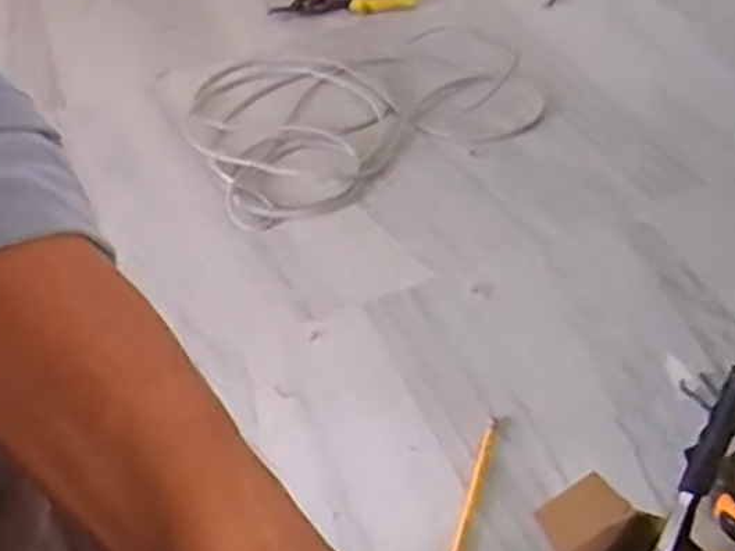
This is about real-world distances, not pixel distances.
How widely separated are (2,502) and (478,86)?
1.298 meters

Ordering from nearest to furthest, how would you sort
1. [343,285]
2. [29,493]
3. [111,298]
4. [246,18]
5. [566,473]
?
[111,298] < [29,493] < [566,473] < [343,285] < [246,18]

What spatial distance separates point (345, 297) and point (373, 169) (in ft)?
0.858

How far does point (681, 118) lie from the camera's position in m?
1.621

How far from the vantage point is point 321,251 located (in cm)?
122.8

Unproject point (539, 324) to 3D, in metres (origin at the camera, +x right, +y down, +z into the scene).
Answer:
(0.197, 0.057, 1.115)

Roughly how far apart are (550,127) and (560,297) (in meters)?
0.348

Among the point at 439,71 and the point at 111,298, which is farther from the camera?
the point at 439,71

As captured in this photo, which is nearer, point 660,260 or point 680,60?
point 660,260

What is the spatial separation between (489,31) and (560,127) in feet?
1.052

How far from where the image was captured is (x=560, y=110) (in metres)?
1.440

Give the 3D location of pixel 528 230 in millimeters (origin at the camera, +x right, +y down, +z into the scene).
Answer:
(206, -57, 1250)

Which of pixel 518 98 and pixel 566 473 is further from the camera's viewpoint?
pixel 518 98

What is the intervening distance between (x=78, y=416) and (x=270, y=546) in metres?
0.058

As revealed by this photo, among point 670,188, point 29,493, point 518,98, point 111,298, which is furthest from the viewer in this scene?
point 518,98

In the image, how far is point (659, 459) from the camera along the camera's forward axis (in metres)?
0.927

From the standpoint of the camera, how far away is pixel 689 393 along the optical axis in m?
1.026

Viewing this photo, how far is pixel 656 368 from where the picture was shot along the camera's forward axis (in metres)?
1.063

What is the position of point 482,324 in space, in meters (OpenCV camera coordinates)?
(0.131, 0.057, 1.110)

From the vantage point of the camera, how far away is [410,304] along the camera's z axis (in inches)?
44.09

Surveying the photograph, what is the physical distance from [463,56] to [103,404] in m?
1.443

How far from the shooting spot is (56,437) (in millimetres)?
233

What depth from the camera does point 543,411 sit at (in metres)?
1.003
